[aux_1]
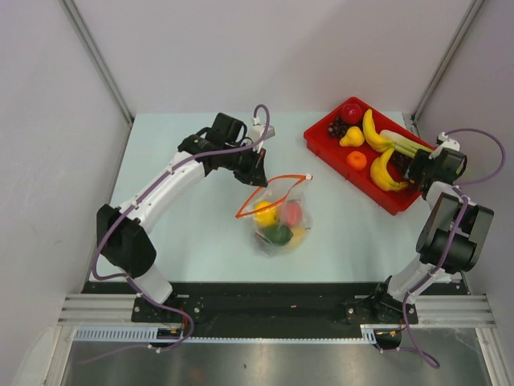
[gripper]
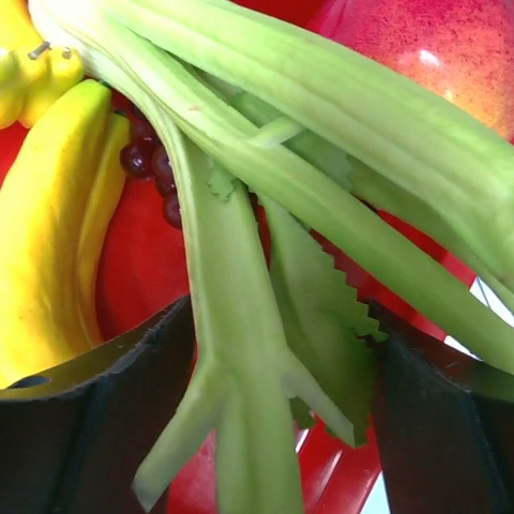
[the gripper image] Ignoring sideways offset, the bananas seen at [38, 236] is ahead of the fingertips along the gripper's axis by 0.035 meters.
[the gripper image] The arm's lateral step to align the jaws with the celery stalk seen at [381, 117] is 0.022 meters to the right.
